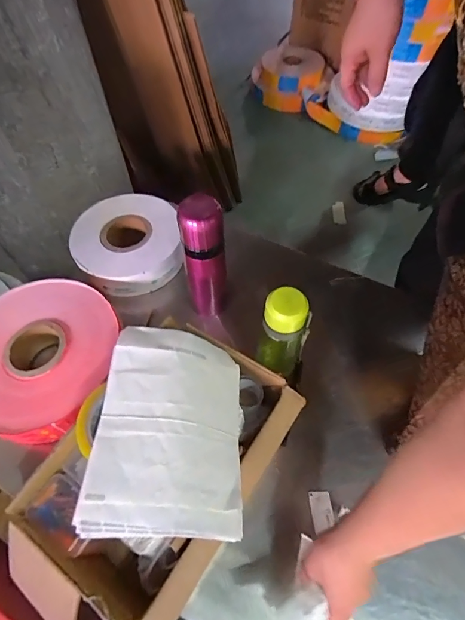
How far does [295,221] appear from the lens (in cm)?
137.4

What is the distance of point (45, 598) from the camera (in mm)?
413

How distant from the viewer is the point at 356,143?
152.4 centimetres

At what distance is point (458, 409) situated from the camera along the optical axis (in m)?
0.291

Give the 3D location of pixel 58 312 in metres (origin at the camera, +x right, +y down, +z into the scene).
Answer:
(-0.289, 0.004, 0.602)

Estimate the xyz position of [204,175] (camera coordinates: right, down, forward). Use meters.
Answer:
(-0.096, -0.455, 1.221)

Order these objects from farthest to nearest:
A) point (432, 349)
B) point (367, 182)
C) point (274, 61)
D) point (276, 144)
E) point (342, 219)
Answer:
point (274, 61) → point (276, 144) → point (342, 219) → point (367, 182) → point (432, 349)

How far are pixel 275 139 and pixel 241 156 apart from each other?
0.640 ft

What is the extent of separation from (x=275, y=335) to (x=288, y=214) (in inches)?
40.27

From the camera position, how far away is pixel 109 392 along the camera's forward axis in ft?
1.368

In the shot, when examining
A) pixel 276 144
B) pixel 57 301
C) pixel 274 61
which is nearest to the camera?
pixel 57 301

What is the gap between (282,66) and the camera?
1681 millimetres

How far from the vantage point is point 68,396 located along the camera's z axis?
20.55 inches

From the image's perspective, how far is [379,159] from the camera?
1482mm

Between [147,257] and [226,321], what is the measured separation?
0.600 feet

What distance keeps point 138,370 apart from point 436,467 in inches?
12.46

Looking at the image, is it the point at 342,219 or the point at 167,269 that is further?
the point at 342,219

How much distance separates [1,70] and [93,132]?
0.767ft

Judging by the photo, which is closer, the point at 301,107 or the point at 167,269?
the point at 167,269

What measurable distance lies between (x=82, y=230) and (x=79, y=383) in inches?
12.13

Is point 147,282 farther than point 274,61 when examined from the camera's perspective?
No

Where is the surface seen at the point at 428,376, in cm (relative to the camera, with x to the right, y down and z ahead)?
(25.0, 8.4, 46.2)

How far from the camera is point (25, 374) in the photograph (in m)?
0.540
